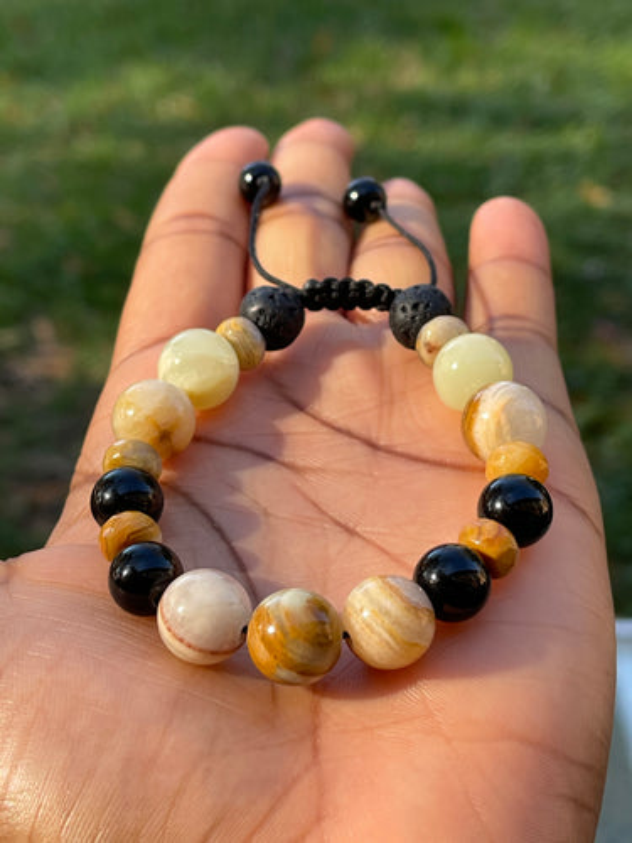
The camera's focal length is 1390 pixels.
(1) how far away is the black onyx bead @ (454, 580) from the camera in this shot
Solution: Approximately 181 mm
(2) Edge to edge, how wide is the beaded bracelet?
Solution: Approximately 63 mm
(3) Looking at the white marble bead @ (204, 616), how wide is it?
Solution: Approximately 12 mm
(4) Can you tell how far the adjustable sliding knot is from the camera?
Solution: Approximately 234 mm
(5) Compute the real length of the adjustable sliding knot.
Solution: Approximately 16 mm
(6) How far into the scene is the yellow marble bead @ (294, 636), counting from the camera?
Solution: Approximately 174 mm
